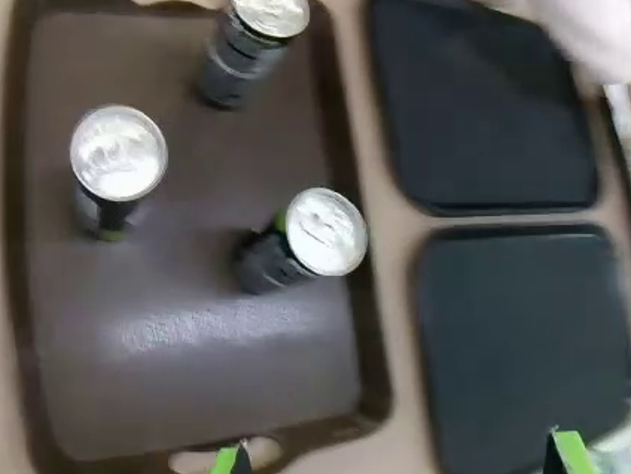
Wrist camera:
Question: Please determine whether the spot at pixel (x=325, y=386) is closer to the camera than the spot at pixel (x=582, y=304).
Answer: Yes

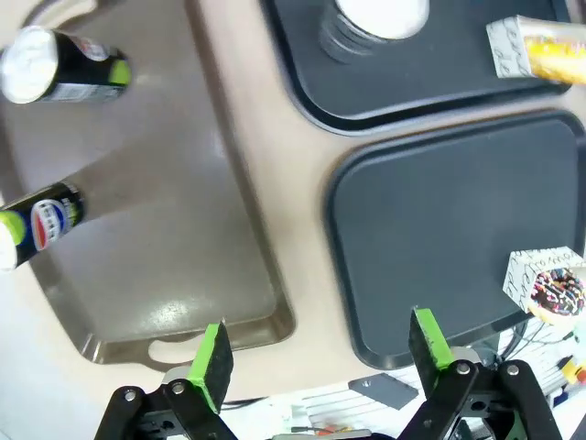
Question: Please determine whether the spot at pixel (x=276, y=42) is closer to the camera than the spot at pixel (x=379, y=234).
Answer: Yes

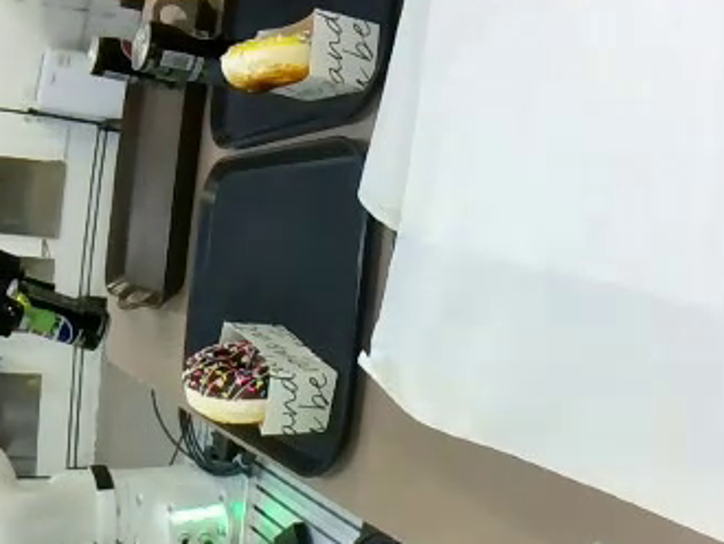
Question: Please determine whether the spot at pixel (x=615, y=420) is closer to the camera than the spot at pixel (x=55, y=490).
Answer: Yes

